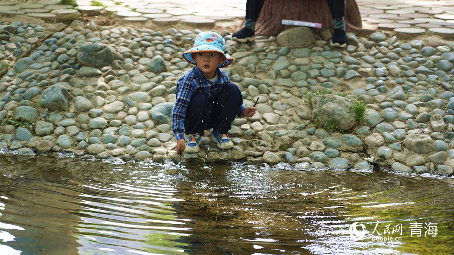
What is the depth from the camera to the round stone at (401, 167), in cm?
392.2
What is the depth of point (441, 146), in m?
4.031
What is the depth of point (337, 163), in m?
4.004
